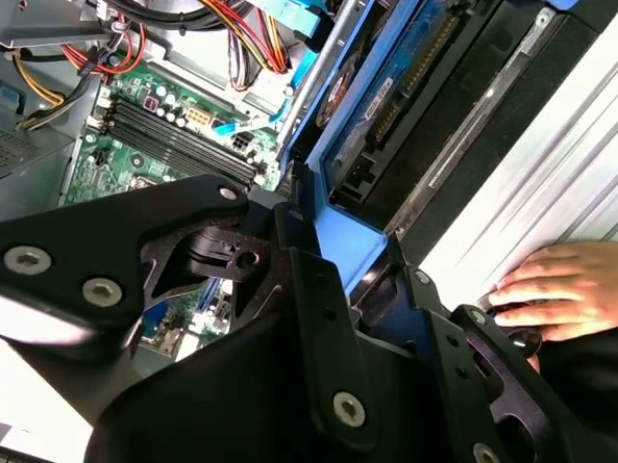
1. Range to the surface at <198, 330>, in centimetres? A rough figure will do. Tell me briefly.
The surface at <198, 330> lies at roughly 46 cm from the camera.
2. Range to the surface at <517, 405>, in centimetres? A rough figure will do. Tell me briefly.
The surface at <517, 405> lies at roughly 10 cm from the camera.
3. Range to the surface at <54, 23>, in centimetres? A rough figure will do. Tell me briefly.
The surface at <54, 23> lies at roughly 25 cm from the camera.
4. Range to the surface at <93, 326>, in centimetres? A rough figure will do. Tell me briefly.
The surface at <93, 326> lies at roughly 6 cm from the camera.
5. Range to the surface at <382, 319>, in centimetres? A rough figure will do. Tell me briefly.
The surface at <382, 319> lies at roughly 12 cm from the camera.
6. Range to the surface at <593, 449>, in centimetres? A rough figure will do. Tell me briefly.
The surface at <593, 449> lies at roughly 9 cm from the camera.
